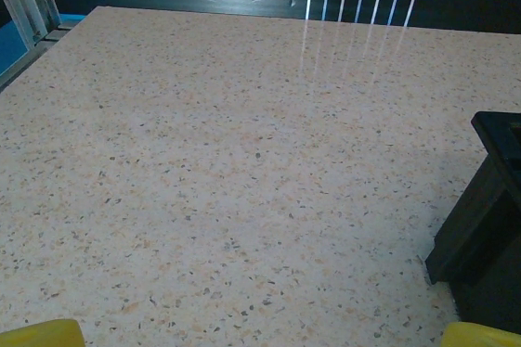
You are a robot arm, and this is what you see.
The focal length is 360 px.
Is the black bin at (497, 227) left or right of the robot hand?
right
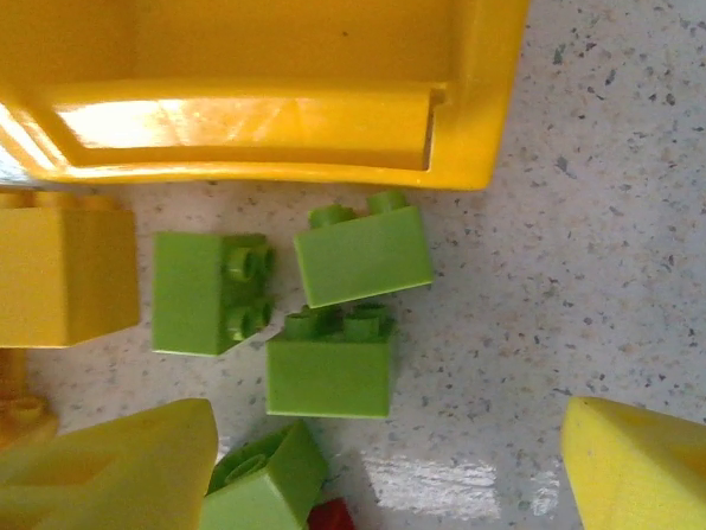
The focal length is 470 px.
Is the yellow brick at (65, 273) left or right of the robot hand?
left
